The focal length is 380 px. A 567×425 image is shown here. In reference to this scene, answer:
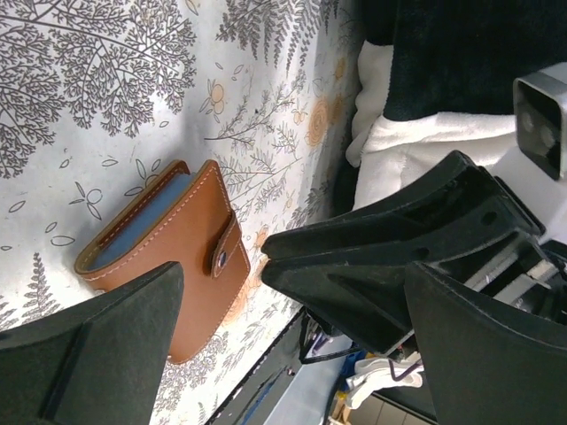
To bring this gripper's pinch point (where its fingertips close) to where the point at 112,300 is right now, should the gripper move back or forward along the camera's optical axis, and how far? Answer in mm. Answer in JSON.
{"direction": "back", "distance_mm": 49}

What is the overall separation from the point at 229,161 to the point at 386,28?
187 mm

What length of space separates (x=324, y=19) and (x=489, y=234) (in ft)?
0.702

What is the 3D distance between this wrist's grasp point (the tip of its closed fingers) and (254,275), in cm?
17.8

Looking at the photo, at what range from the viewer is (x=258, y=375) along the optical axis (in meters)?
0.402

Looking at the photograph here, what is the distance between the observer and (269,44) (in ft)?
0.779

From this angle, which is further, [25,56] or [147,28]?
[147,28]

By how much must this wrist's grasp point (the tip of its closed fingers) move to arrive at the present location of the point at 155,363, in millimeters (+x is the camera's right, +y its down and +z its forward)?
(-44, 27, -30)

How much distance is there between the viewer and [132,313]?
103mm

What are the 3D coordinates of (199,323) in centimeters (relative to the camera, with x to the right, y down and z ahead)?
(-4.8, 6.4, 22.0)

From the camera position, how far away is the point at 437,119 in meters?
0.306

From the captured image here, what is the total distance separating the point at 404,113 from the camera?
29.3 cm

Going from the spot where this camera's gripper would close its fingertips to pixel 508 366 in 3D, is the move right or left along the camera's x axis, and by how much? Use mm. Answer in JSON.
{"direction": "right", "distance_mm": 41}

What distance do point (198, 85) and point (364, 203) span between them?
220 millimetres

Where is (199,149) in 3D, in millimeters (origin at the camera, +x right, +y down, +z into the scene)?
(-45, -34, 208)

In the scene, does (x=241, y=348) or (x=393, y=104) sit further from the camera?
(x=241, y=348)

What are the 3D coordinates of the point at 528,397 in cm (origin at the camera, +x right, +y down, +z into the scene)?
(4.5, 3.4, 6.7)

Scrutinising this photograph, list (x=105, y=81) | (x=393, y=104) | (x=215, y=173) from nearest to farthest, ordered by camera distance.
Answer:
(x=105, y=81), (x=215, y=173), (x=393, y=104)

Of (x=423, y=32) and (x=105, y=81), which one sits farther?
(x=423, y=32)

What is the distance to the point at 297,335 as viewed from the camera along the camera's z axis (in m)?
0.484

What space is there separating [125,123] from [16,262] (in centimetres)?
6.6

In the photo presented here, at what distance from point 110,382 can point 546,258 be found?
0.167m

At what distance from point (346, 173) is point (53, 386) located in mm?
386

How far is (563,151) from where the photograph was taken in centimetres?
15.5

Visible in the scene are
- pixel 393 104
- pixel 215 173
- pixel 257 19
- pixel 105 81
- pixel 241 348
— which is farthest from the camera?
pixel 241 348

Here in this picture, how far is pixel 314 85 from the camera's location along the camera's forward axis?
1.027 ft

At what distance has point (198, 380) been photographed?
0.940 ft
